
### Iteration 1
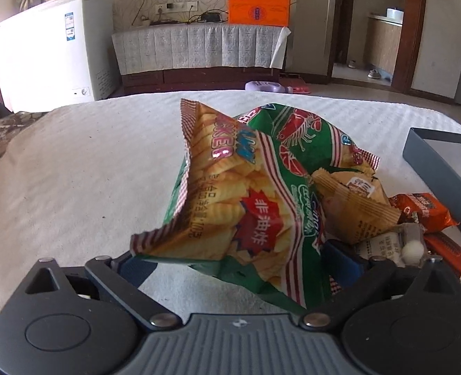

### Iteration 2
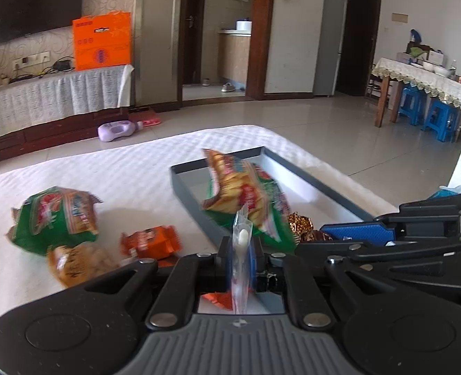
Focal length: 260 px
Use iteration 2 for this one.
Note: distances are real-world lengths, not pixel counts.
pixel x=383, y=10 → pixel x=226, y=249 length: 531.7 centimeters.
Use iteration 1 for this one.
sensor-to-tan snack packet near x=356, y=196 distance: 14.8 centimeters.
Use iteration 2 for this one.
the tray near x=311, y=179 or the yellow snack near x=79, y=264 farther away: The tray.
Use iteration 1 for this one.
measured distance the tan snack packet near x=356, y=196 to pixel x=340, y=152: 5.3 centimeters.
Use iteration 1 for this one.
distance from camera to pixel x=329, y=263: 11.8 centimeters.
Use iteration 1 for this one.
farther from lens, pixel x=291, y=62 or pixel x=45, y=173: Pixel x=291, y=62.
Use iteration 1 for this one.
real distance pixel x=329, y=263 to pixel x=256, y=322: 7.0 centimeters.
